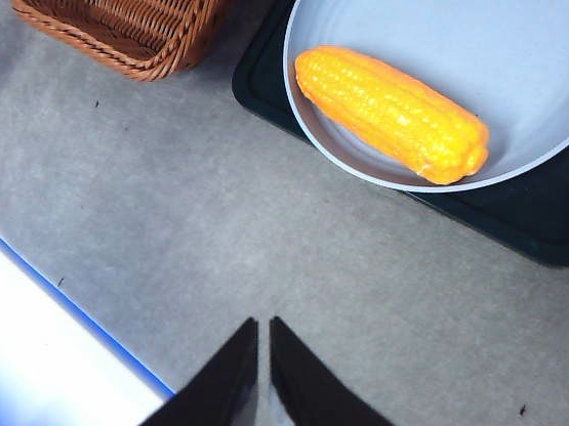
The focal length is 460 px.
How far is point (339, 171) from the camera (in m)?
0.322
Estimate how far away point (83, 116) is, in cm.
42.4
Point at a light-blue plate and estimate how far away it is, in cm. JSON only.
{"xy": [500, 37], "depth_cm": 29.1}
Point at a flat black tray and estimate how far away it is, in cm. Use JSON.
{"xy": [540, 215], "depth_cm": 26.8}
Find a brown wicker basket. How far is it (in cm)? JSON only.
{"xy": [125, 11], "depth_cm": 41.1}
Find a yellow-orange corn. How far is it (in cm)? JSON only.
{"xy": [393, 113], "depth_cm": 26.7}
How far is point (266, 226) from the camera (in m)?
0.336
